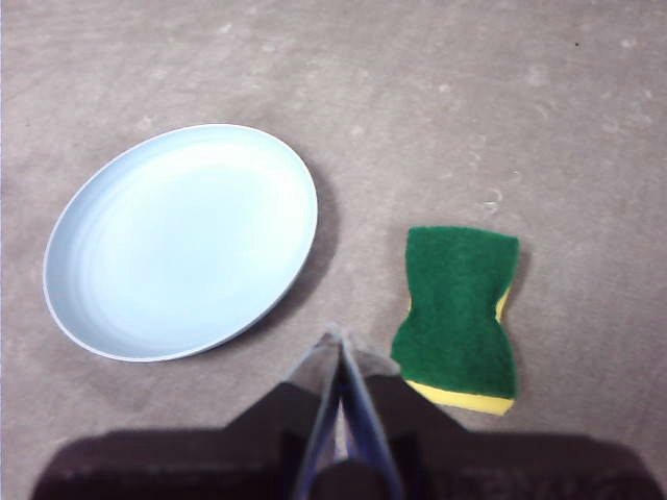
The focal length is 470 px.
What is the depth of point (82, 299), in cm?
32.7
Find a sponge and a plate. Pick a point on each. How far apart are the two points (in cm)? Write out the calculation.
Sponge: pixel (452, 351), depth ≈ 25.1 cm
Plate: pixel (183, 240), depth ≈ 35.3 cm
Offset across the image ≈ 18.8 cm
Depth offset = 35.3 - 25.1 = 10.2 cm
Straight-line distance = sqrt(offset across the image^2 + depth offset^2) = sqrt(18.8^2 + 10.2^2) = 21.4 cm
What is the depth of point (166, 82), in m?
0.469
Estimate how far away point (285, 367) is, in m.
0.296
